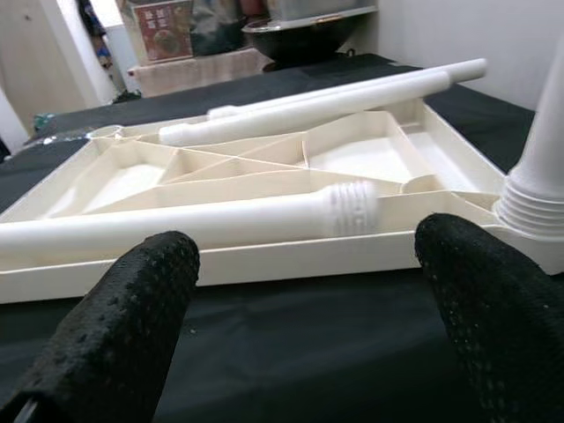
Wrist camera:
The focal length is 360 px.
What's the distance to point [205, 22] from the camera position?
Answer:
110.5 centimeters
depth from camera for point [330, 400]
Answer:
18.1 centimeters
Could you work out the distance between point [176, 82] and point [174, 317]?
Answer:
122.8 centimeters
